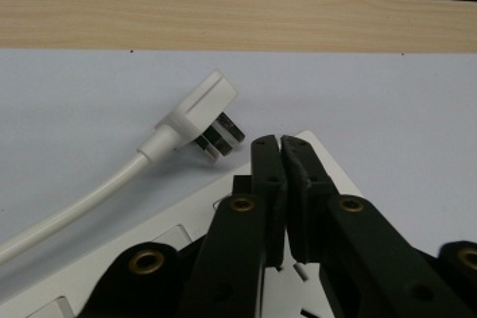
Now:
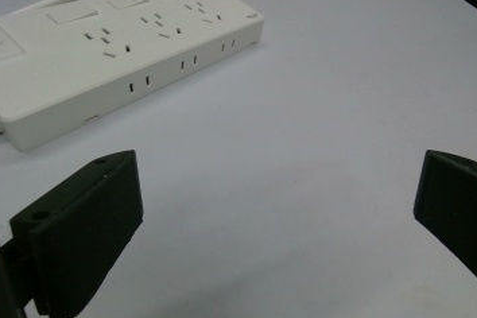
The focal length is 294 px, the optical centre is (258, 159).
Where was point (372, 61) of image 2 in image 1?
out of view
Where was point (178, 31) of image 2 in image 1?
out of view
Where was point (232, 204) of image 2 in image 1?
out of view
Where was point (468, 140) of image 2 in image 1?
out of view
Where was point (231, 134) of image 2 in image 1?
out of view
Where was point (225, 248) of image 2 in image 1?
out of view
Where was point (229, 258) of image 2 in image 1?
out of view
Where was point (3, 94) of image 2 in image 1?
out of view
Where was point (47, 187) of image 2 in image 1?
out of view
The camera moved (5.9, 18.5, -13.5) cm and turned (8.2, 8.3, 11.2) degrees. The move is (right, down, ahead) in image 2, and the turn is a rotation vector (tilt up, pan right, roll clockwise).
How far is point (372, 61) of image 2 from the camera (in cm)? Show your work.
Match in image 1: out of view, so can't triangulate
Depth ≈ 31.0 cm
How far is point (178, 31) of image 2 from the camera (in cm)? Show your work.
Match in image 1: out of view, so can't triangulate
Depth ≈ 22.2 cm
